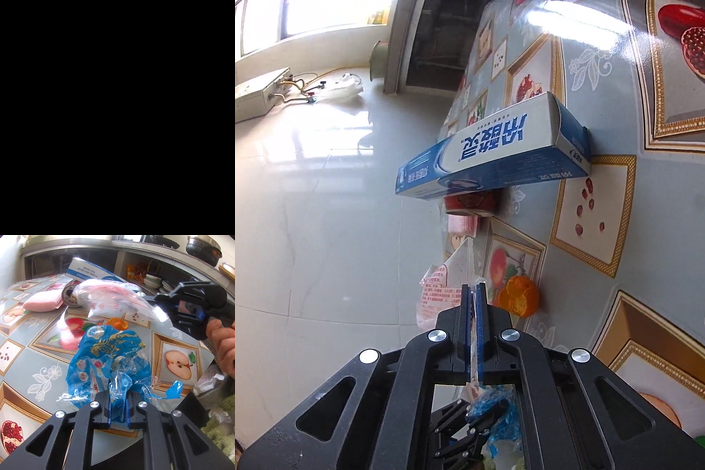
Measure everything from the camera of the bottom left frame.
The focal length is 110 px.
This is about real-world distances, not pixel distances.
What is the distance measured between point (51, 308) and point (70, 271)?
9.2 cm

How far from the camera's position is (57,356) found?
0.475ft

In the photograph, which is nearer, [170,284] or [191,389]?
[191,389]

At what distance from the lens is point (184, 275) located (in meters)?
0.754

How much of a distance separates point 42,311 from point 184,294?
28.2 cm

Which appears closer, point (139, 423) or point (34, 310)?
point (139, 423)

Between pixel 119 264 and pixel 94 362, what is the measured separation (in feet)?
3.888

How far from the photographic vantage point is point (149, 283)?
2.694ft

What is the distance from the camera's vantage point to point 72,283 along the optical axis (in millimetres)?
190

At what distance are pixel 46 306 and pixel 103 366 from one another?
199 mm

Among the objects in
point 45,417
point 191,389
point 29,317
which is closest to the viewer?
point 45,417

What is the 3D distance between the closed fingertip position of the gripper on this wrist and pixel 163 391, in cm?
7.2

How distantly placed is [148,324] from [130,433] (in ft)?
0.716

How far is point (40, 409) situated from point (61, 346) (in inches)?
3.91

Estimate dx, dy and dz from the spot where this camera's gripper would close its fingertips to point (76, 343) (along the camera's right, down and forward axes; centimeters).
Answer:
(-6.2, -5.4, 3.8)

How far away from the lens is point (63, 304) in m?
0.235

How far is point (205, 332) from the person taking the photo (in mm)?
153

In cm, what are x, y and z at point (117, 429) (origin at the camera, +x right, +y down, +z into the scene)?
(0.0, 8.6, 10.2)

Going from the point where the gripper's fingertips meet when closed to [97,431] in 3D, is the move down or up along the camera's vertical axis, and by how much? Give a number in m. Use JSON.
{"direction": "down", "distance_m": 0.045}

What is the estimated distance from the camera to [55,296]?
20.3 cm

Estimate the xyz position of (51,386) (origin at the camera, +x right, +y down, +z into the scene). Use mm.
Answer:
(-81, 41, 115)

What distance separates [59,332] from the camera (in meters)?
0.175

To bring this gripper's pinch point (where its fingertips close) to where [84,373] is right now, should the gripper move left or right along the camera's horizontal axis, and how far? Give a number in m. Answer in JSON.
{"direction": "left", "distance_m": 0.030}

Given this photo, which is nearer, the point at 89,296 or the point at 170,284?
the point at 89,296

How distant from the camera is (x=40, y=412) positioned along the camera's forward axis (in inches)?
3.57

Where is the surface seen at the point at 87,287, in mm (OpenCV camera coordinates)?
(-34, -74, 108)

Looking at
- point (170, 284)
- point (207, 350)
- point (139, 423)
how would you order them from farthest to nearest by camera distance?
1. point (170, 284)
2. point (207, 350)
3. point (139, 423)
